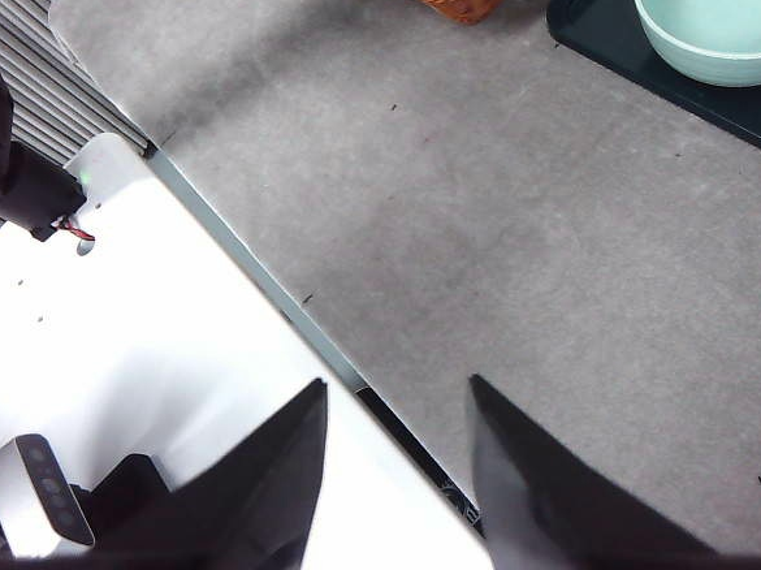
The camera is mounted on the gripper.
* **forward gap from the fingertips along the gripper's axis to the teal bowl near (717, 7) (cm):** 29.5
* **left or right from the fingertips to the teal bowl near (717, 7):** right
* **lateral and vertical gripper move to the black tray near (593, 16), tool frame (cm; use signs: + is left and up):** -13.7, 7.9
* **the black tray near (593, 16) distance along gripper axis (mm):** 332
